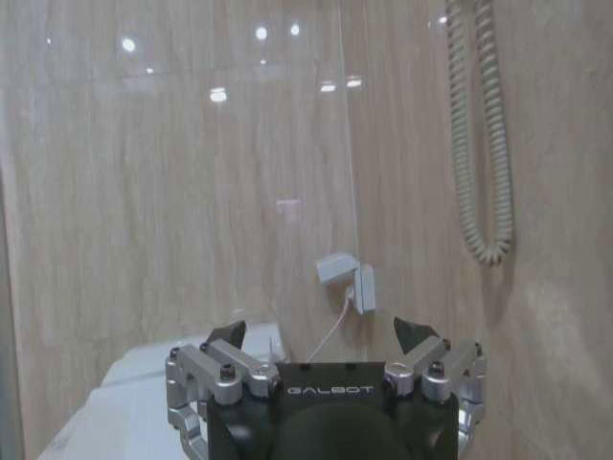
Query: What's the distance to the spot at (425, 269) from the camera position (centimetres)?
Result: About 59.8 cm from the camera.
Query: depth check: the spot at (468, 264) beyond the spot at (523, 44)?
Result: Yes.
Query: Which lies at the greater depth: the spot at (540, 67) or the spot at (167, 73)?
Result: The spot at (167, 73), it's more distant.
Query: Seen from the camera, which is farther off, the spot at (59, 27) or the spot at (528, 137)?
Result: I'd go with the spot at (59, 27).
